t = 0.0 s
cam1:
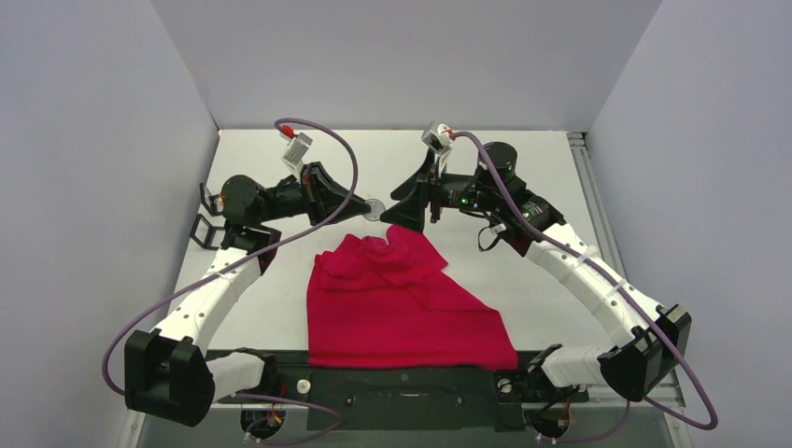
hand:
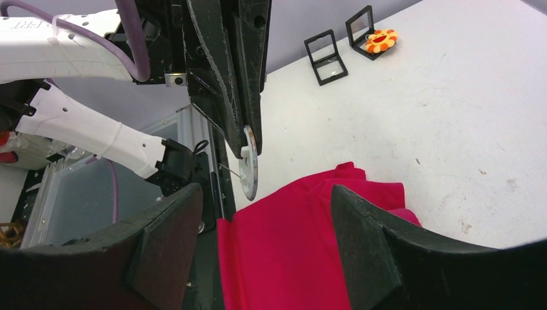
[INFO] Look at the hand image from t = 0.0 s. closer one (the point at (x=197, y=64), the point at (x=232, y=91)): the point at (x=232, y=91)
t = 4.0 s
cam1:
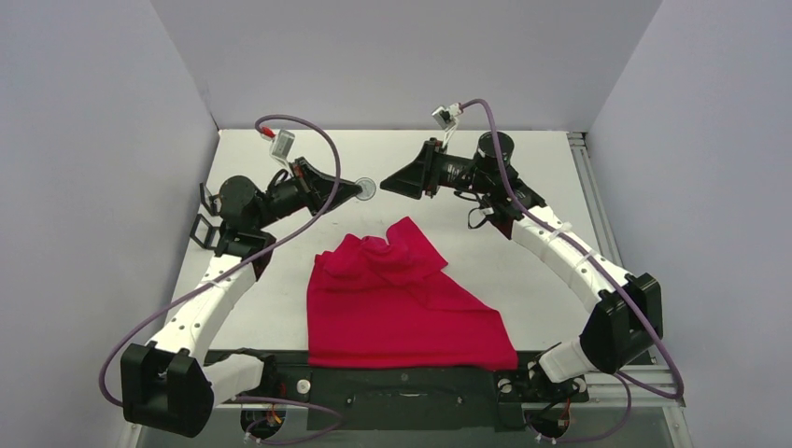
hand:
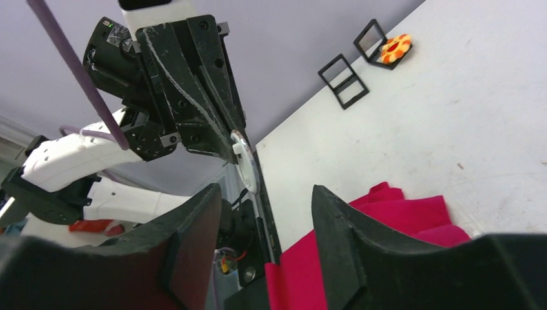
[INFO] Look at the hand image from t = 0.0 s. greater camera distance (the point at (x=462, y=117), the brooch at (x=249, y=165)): the point at (x=462, y=117)
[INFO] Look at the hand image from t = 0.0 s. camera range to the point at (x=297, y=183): 54 cm
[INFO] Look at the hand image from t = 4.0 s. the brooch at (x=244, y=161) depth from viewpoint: 18 cm
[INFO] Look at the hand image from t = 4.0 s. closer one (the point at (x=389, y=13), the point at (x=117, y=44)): the point at (x=117, y=44)
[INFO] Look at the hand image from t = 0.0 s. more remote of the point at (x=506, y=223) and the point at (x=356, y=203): the point at (x=506, y=223)
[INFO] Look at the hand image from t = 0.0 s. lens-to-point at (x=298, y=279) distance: 45 cm
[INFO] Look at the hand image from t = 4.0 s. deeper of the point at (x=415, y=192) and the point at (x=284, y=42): the point at (x=284, y=42)
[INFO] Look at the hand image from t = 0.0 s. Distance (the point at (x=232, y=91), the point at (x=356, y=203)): 9 cm
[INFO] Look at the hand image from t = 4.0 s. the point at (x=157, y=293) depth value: 7 cm
